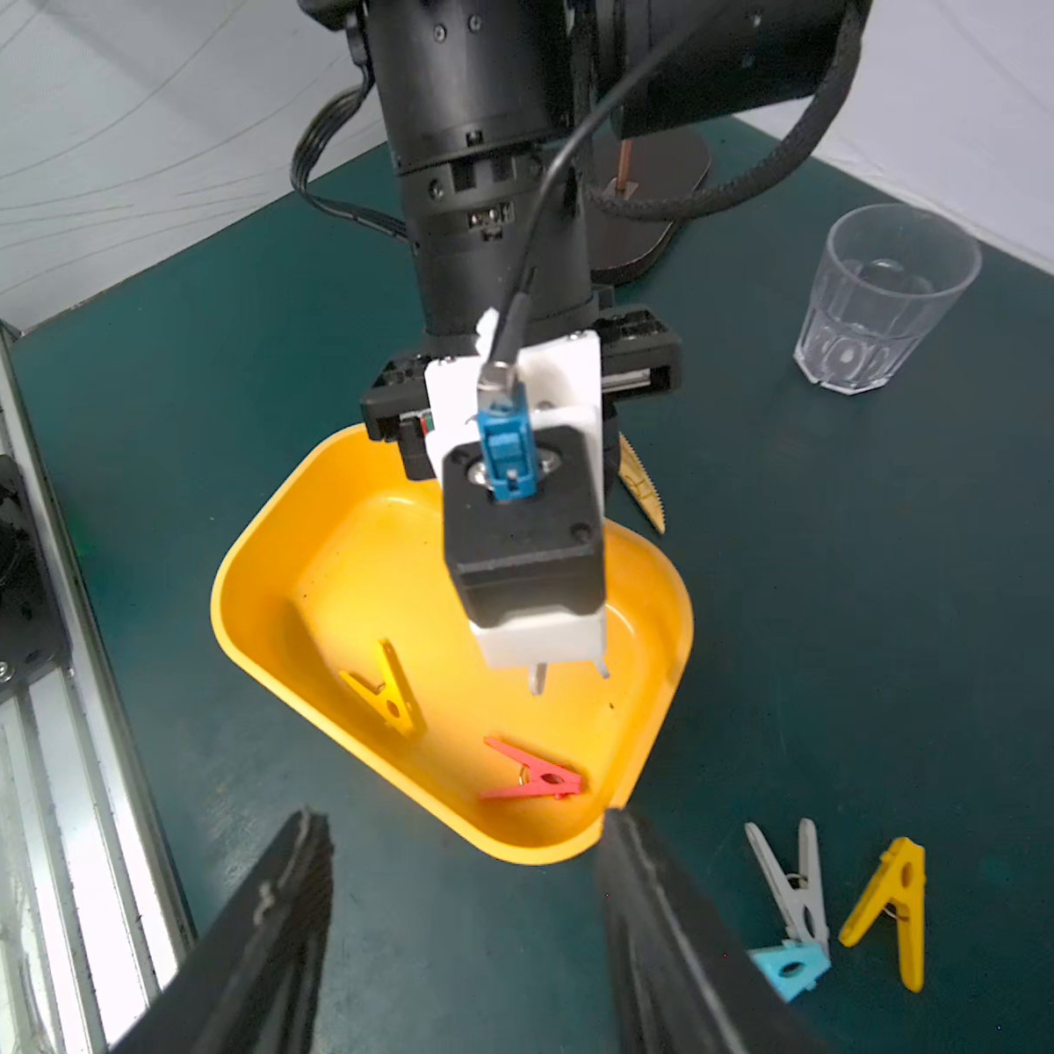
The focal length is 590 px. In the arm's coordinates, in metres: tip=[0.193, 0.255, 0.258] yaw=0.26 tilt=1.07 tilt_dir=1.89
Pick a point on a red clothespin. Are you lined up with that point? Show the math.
Red clothespin: pixel (552, 781)
Going straight down, the gripper lands at: (499, 928)
Offset right in the image: about 0.033 m
Offset up in the image: about 0.065 m
Image right, in the arm's axes = (cos(yaw), sin(yaw)) = (cos(0.26), sin(0.26)) = (0.966, 0.257)
Image up, in the arm's axes = (-sin(yaw), cos(yaw)) = (-0.257, 0.966)
Move = offset right * image right + offset up * image up = 0.033 * (0.966, 0.257) + 0.065 * (-0.257, 0.966) = (0.015, 0.071) m
Target = tip + move = (0.193, 0.255) + (0.015, 0.071) = (0.208, 0.326) m
Length of the move = sqrt(0.015^2 + 0.071^2) = 0.073 m
Lined up (within 0.02 m)? 0.073 >= 0.02, so no
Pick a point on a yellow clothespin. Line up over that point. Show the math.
Yellow clothespin: pixel (898, 880)
Going straight down, the gripper lands at: (499, 928)
Offset right in the image: about 0.191 m
Offset up in the image: about 0.019 m
Image right, in the arm's axes = (cos(yaw), sin(yaw)) = (cos(0.26), sin(0.26)) = (0.966, 0.257)
Image up, in the arm's axes = (-sin(yaw), cos(yaw)) = (-0.257, 0.966)
Move = offset right * image right + offset up * image up = 0.191 * (0.966, 0.257) + 0.019 * (-0.257, 0.966) = (0.180, 0.067) m
Target = tip + move = (0.193, 0.255) + (0.180, 0.067) = (0.373, 0.322) m
Length of the move = sqrt(0.180^2 + 0.067^2) = 0.192 m
Already lined up (within 0.02 m)? 0.192 >= 0.02, so no
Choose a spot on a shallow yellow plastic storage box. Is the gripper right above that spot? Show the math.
Shallow yellow plastic storage box: pixel (330, 580)
Going straight down, the gripper lands at: (499, 928)
Offset right in the image: about -0.108 m
Offset up in the image: about 0.187 m
Image right, in the arm's axes = (cos(yaw), sin(yaw)) = (cos(0.26), sin(0.26)) = (0.966, 0.257)
Image up, in the arm's axes = (-sin(yaw), cos(yaw)) = (-0.257, 0.966)
Move = offset right * image right + offset up * image up = -0.108 * (0.966, 0.257) + 0.187 * (-0.257, 0.966) = (-0.152, 0.153) m
Target = tip + move = (0.193, 0.255) + (-0.152, 0.153) = (0.041, 0.408) m
Length of the move = sqrt((-0.152)^2 + 0.153^2) = 0.216 m
Lined up (within 0.02 m)? 0.216 >= 0.02, so no
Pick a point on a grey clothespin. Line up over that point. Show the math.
Grey clothespin: pixel (798, 894)
Going straight down, the gripper lands at: (499, 928)
Offset right in the image: about 0.144 m
Offset up in the image: about 0.013 m
Image right, in the arm's axes = (cos(yaw), sin(yaw)) = (cos(0.26), sin(0.26)) = (0.966, 0.257)
Image up, in the arm's axes = (-sin(yaw), cos(yaw)) = (-0.257, 0.966)
Move = offset right * image right + offset up * image up = 0.144 * (0.966, 0.257) + 0.013 * (-0.257, 0.966) = (0.136, 0.050) m
Target = tip + move = (0.193, 0.255) + (0.136, 0.050) = (0.329, 0.305) m
Length of the move = sqrt(0.136^2 + 0.050^2) = 0.145 m
Already lined up (within 0.02 m)? 0.145 >= 0.02, so no
